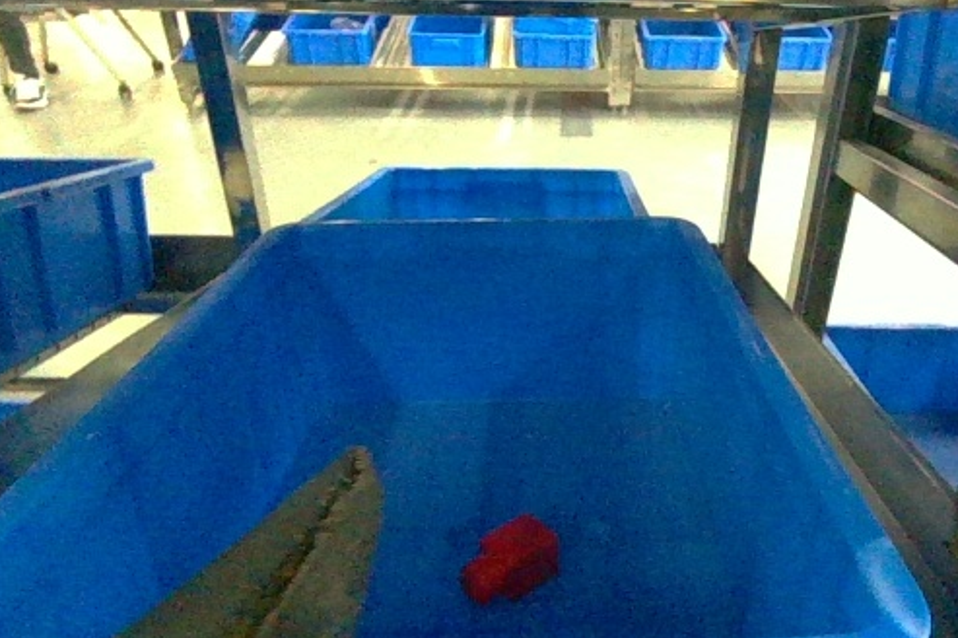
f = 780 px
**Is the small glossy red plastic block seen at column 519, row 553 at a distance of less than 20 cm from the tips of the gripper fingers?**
No.

